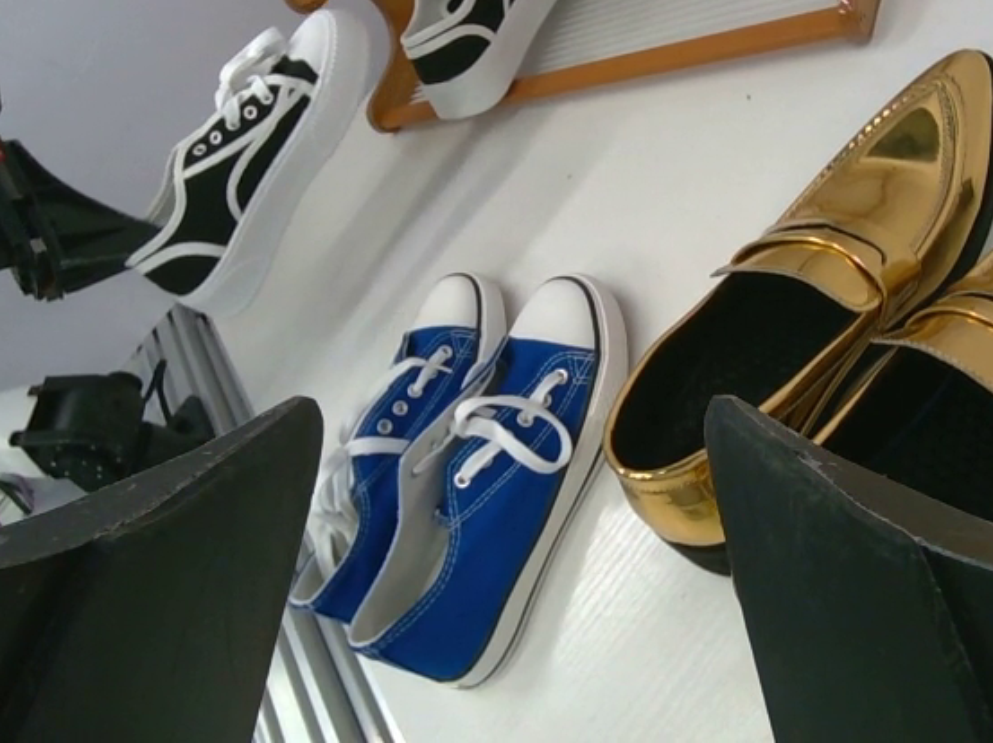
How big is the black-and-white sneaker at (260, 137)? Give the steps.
Actual size ≈ 23.1 cm
Edges: (174, 293), (331, 11)
Size in the image = sqrt((331 - 174)^2 + (293 - 11)^2) = 323 px
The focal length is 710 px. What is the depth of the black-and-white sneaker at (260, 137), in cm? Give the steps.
Depth = focal length * actual size / size in the image = 710 * 23.1 / 323 = 50.8 cm
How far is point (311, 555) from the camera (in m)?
0.431
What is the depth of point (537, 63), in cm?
62.7
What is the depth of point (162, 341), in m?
0.863
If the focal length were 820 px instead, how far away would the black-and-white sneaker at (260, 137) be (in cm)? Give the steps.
Depth = focal length * actual size / size in the image = 820 * 23.1 / 323 = 58.6 cm
